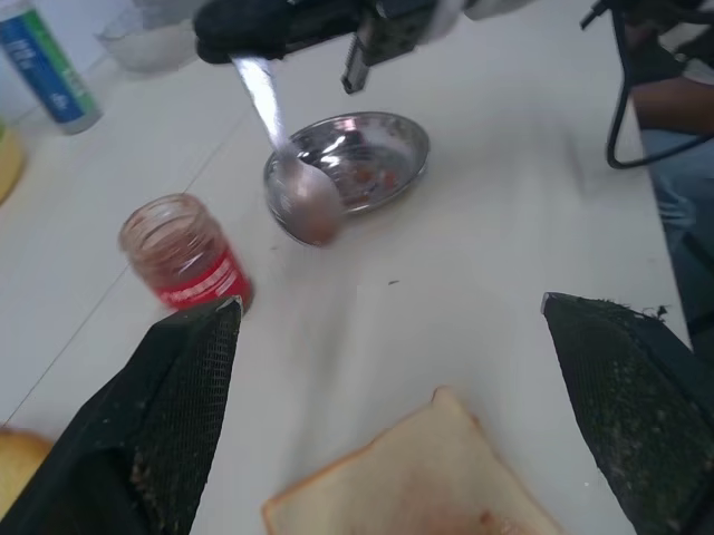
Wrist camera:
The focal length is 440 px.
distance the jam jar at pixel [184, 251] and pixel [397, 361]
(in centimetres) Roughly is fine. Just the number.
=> 14
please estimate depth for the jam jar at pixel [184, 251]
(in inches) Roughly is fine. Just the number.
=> 10
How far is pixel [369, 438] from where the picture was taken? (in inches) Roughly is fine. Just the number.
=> 9
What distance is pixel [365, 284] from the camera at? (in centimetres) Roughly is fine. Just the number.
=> 30
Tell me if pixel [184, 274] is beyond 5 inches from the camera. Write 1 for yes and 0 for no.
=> 1
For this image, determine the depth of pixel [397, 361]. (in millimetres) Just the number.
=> 258
